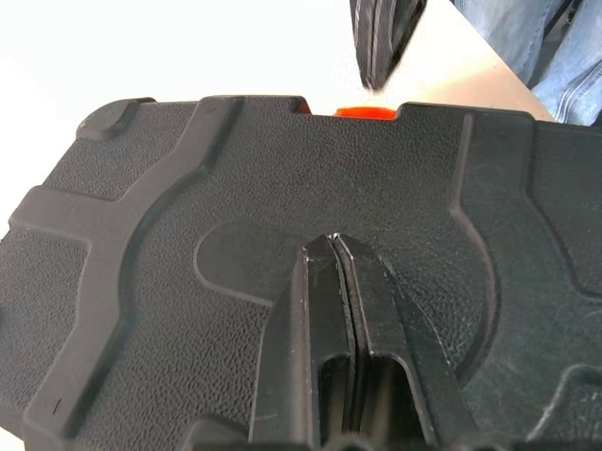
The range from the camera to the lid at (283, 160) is 13.9 cm.
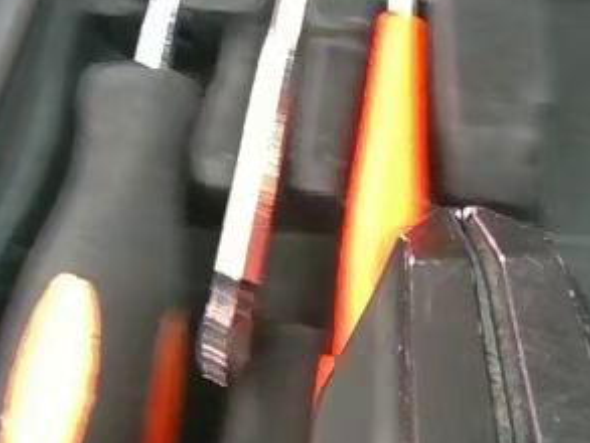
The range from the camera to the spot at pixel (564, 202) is 13.0 cm.
